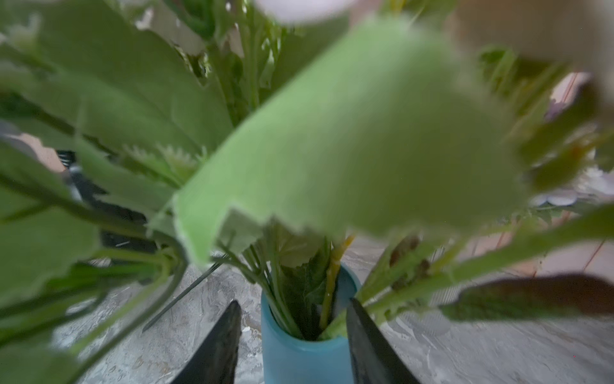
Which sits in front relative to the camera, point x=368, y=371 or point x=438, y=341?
Point x=368, y=371.
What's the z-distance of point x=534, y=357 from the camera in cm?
Roughly 29.6 centimeters.
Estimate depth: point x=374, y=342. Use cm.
Roughly 6.7 centimeters.
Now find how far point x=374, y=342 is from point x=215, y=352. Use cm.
Roughly 4.9 centimeters.
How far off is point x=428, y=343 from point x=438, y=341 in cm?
Roughly 1.6 centimeters.
